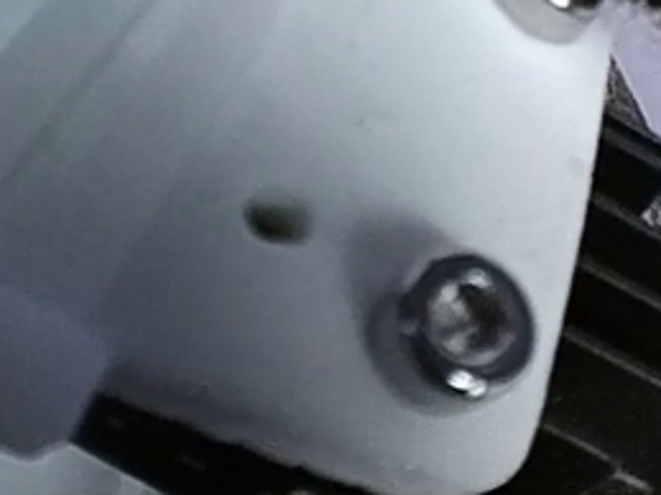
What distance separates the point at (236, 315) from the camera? 3.7 cm
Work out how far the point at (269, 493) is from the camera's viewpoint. 4.9 cm
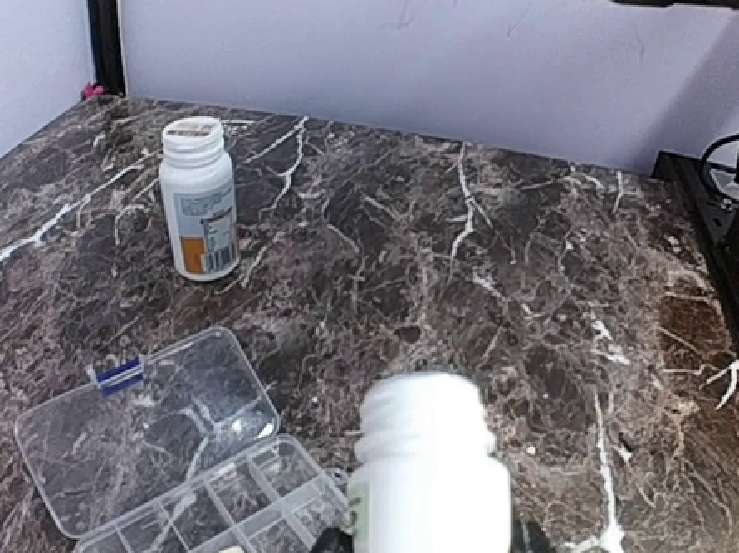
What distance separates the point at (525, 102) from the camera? 60.5 cm
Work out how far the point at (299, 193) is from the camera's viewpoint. 48.7 cm
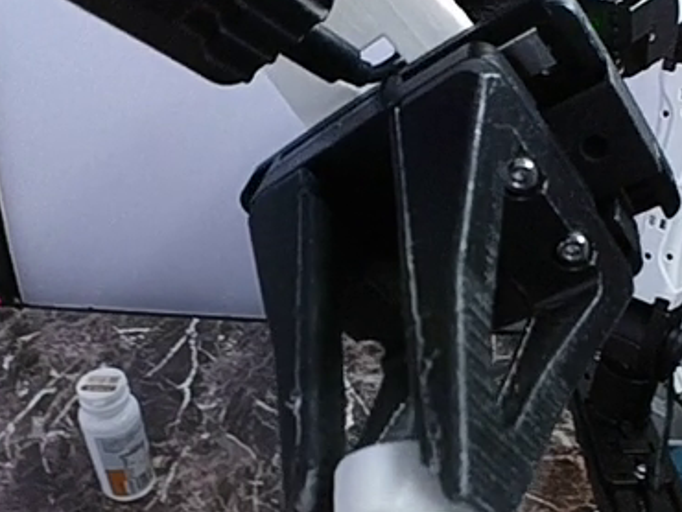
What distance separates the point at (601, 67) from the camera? 12.3 cm
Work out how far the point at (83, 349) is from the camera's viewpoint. 67.2 cm
